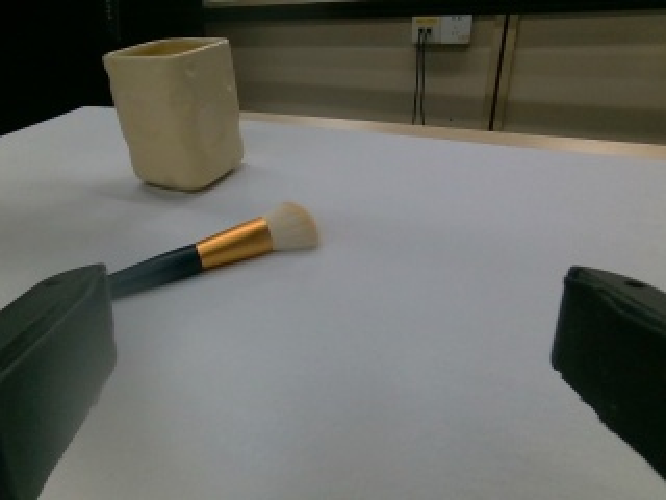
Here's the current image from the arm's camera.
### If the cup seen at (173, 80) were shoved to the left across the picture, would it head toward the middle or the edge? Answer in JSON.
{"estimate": "the edge"}

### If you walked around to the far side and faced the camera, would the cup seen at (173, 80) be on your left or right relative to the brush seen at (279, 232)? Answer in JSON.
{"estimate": "right"}

